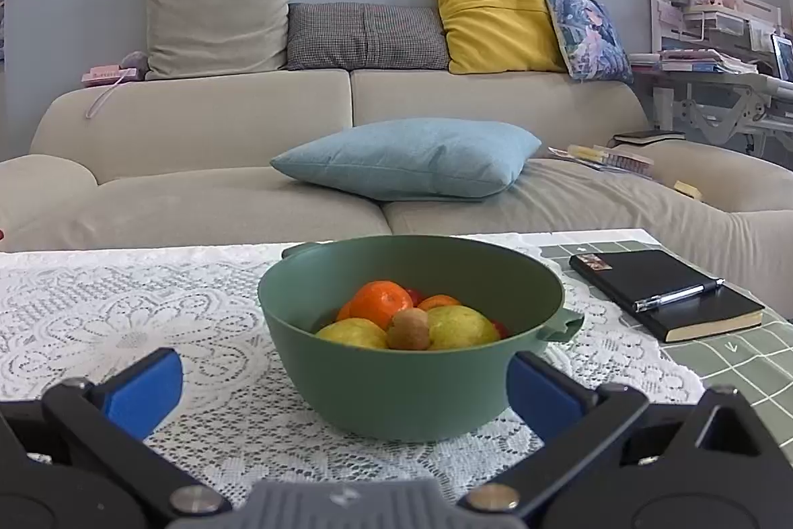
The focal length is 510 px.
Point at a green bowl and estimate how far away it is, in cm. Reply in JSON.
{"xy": [372, 392], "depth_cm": 24.6}
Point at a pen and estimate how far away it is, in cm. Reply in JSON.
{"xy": [656, 301], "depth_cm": 40.1}
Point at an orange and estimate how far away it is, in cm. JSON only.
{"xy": [376, 301], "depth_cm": 33.1}
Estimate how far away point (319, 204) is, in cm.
86.2
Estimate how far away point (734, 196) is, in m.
0.870
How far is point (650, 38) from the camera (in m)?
1.554
